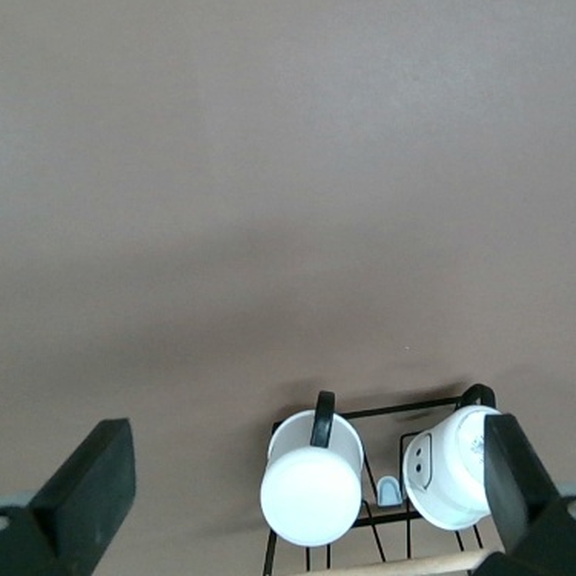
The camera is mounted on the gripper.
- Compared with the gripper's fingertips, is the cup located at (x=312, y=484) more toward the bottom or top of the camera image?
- bottom
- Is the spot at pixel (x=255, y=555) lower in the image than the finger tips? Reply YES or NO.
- YES
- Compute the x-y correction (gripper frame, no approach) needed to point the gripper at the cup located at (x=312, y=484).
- left: 1.9 cm / down: 22.7 cm
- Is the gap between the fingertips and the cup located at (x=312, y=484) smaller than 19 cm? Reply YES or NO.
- NO
